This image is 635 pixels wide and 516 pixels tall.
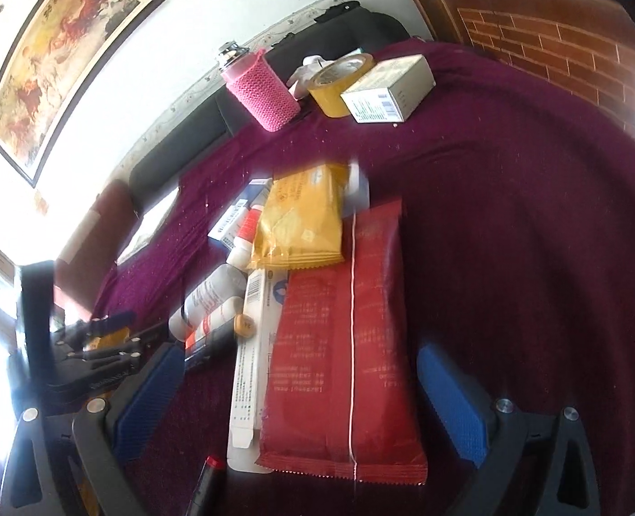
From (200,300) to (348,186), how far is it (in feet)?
0.461

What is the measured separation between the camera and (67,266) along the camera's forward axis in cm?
98.9

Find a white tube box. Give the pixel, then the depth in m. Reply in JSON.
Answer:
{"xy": [252, 351], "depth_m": 0.150}

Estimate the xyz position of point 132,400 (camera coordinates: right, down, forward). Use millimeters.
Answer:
(-55, 43, 62)

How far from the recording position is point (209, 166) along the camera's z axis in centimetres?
54.1

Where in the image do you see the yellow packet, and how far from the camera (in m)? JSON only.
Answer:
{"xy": [304, 220], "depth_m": 0.157}

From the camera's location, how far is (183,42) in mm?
1066

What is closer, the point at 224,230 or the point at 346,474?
the point at 346,474

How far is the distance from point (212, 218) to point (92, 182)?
199.1 centimetres

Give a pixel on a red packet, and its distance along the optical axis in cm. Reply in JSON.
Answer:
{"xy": [349, 346], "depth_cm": 12.0}

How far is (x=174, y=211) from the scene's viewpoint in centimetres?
50.4

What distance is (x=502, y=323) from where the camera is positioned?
0.342ft

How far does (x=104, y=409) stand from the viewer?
55mm

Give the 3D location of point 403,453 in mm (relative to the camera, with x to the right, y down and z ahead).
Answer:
(35, 75, 85)

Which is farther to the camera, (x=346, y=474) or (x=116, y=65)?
(x=116, y=65)

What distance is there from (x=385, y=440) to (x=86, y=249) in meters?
1.664

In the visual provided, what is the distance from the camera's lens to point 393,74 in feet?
0.791

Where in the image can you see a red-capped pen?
[203,500]

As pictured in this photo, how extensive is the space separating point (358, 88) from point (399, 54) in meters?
0.216

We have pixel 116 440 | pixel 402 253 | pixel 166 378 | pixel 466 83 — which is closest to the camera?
pixel 116 440

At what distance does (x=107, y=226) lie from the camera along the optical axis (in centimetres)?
131.1
